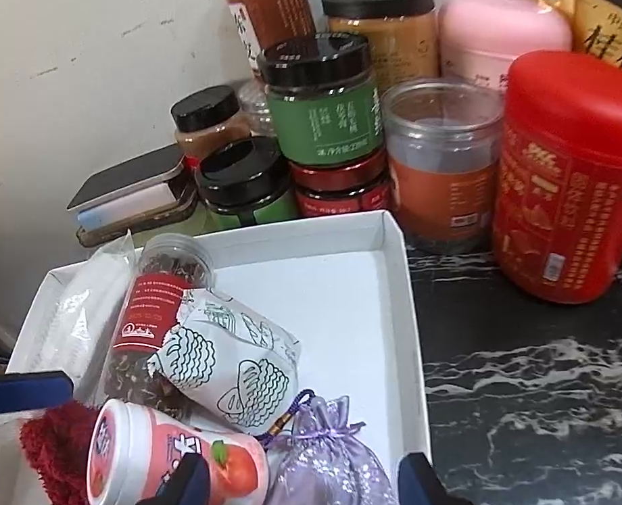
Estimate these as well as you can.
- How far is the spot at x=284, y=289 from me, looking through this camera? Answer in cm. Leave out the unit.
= 30.8
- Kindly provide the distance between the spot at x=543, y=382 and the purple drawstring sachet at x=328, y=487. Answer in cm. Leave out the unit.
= 15.2
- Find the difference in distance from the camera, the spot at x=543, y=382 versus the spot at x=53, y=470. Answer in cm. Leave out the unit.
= 5.0
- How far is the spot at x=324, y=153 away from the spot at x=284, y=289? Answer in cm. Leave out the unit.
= 10.6
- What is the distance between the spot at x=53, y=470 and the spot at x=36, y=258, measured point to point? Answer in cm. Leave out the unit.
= 45.4
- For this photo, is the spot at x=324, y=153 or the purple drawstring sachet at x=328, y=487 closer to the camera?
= purple drawstring sachet at x=328, y=487
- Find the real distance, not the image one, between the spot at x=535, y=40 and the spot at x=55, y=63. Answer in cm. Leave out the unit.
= 41.9
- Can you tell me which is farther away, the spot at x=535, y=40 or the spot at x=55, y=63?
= spot at x=55, y=63
